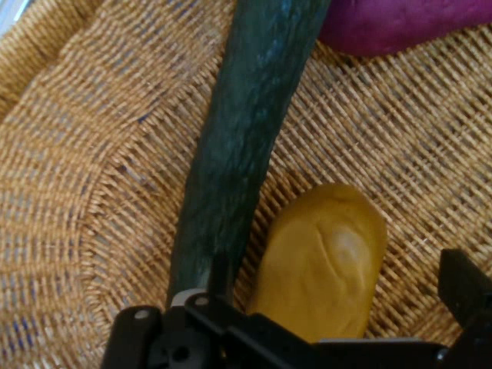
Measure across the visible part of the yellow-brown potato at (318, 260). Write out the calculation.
Actual size: about 4.6 cm
Edge pixels: (266, 246), (377, 277)
Apparent size = sqrt((377 - 266)^2 + (277 - 246)^2) = 115 px
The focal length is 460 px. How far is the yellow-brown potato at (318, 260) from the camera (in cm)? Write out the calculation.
Distance = focal length * actual size / apparent size = 460 * 4.6 / 115 = 18.4 cm
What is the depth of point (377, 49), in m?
0.218
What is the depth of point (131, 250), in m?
0.258
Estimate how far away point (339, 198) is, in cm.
19.7
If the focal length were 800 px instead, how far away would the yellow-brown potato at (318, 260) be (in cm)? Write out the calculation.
Distance = focal length * actual size / apparent size = 800 * 4.6 / 115 = 32.0 cm
